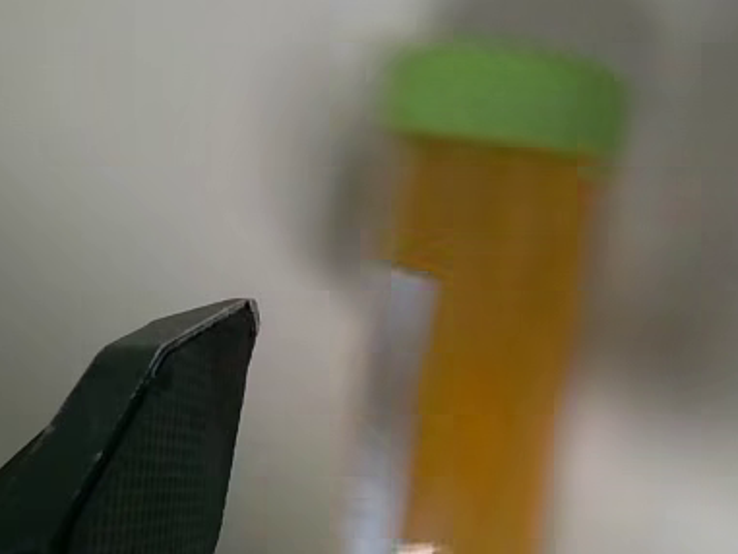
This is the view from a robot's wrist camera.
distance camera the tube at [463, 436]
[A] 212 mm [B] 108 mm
B
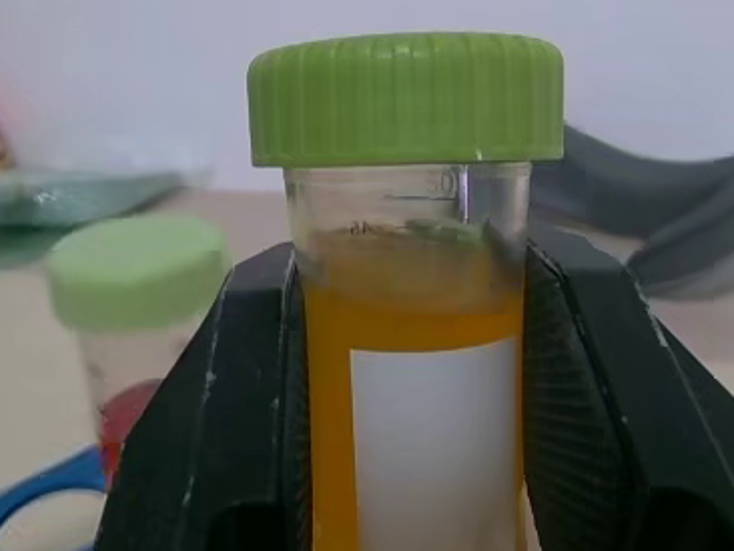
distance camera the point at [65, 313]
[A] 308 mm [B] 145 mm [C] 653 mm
B
